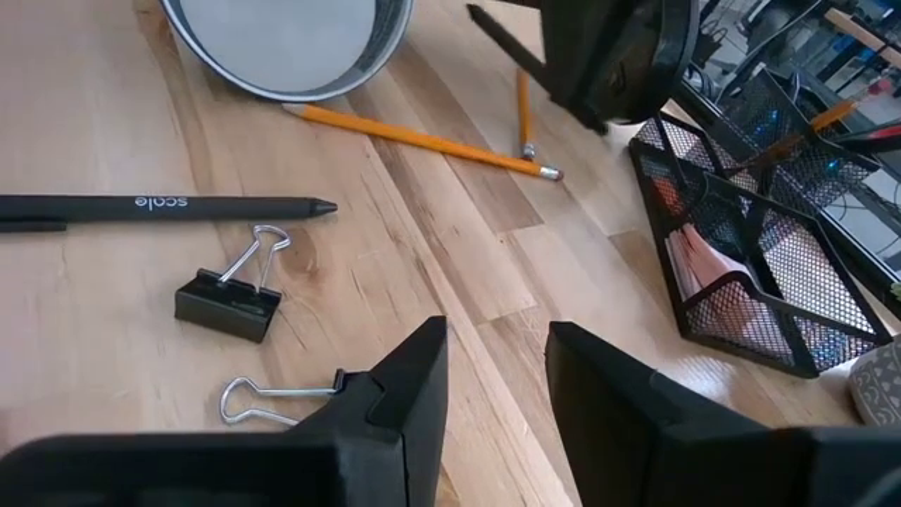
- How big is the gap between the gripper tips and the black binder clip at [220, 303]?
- 113mm
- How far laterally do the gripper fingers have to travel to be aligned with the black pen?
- 166mm to the left
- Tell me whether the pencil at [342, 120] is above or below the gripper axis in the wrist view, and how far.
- 35mm up
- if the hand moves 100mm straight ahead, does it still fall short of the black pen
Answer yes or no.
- No
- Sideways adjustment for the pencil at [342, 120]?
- 79mm to the left
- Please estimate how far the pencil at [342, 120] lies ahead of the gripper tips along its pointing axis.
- 179mm
